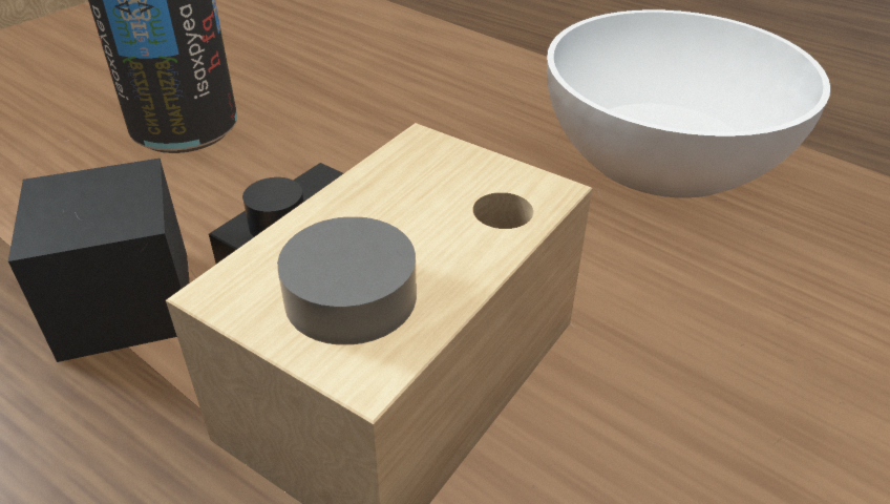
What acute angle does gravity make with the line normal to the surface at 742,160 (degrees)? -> 77
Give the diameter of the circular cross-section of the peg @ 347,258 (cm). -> 3.5
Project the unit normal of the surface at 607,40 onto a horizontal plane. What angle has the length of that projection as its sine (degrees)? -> 78
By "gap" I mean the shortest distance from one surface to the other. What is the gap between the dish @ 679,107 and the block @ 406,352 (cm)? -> 7.1
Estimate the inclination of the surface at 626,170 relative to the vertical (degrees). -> 31
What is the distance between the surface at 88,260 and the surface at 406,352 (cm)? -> 12.1
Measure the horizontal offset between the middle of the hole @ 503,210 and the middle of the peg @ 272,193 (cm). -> 9.7
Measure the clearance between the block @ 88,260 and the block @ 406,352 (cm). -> 4.0
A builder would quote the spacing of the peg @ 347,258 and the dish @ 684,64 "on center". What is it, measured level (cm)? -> 21.5
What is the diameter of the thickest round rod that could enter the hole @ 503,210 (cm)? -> 1.9
